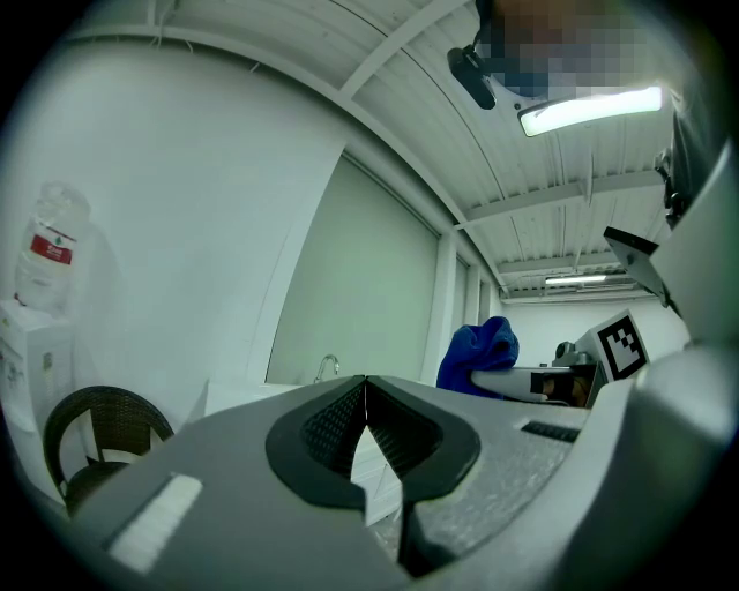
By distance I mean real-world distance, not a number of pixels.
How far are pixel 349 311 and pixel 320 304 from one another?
227 millimetres

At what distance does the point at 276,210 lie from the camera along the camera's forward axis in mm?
826

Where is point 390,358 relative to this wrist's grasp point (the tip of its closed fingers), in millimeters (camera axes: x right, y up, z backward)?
(208, -530, -1364)

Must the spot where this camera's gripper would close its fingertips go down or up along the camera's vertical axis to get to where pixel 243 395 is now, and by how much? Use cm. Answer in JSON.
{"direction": "down", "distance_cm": 38.3}

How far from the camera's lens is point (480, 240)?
7.438ft

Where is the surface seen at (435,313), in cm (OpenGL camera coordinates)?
(79.5, -24.1, -191.1)

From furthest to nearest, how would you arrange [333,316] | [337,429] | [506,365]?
1. [333,316]
2. [506,365]
3. [337,429]

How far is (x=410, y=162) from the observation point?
1367mm

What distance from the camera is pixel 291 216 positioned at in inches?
34.60

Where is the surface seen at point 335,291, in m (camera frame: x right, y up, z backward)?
(-0.209, 0.006, -1.166)

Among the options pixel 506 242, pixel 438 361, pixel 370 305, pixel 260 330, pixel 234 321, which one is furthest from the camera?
pixel 506 242

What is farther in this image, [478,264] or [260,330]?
[478,264]

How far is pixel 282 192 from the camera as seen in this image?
0.85m

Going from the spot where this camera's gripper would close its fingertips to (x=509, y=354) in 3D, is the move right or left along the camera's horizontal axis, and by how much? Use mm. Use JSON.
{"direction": "right", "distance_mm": 122}

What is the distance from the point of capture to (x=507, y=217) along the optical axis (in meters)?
1.85

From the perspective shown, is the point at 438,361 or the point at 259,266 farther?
the point at 438,361

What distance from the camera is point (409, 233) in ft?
5.75

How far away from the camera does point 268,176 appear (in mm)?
792

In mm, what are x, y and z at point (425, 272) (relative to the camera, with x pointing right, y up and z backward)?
(665, 219, -1899)

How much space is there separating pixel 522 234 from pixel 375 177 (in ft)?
7.60

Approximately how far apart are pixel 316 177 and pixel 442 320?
1788 millimetres

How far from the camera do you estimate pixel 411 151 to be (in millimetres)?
1274

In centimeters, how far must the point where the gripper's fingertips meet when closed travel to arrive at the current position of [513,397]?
14.6

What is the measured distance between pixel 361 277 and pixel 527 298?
13.380ft

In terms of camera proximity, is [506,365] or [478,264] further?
[478,264]

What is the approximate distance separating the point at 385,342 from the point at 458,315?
158.8cm

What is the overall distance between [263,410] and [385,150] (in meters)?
1.87
